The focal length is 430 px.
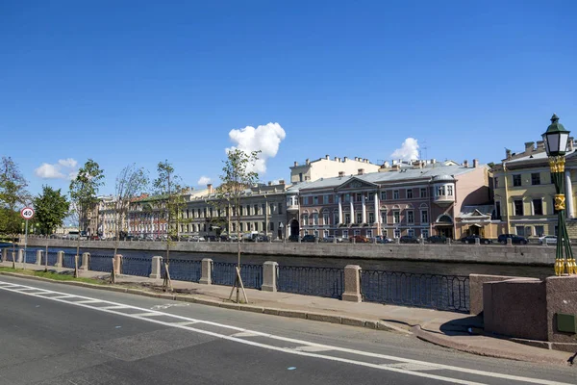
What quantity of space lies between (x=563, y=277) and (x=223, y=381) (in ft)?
19.8

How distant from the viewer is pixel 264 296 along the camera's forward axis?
14.8 m

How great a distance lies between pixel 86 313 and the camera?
12.0 metres

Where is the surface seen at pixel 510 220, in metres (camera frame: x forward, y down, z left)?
(59.22, 3.90, -30.45)

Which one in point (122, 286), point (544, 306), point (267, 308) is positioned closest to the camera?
point (544, 306)

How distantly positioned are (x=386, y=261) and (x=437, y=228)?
18581 mm

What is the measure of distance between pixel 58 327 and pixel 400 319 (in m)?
8.19

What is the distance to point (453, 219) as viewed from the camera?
64.8 metres

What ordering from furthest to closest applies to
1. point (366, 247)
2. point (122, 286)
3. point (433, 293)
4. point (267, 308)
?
point (366, 247) > point (433, 293) > point (122, 286) > point (267, 308)

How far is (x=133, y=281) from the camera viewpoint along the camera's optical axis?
20.2 meters

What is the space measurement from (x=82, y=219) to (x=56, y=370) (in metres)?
38.1

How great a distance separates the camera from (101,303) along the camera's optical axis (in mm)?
13922

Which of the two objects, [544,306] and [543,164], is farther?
[543,164]

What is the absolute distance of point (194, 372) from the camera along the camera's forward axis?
266 inches

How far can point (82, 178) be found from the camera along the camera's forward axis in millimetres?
22625

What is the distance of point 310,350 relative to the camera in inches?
316

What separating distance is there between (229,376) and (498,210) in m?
63.2

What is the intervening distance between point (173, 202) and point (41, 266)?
811 inches

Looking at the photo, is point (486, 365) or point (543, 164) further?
point (543, 164)

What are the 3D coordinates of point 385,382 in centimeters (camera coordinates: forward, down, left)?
(614, 271, -138)

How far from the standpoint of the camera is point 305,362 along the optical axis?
285 inches

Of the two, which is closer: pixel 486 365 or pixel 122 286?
pixel 486 365

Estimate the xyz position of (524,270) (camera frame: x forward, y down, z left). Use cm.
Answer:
(3994, 726, -2187)
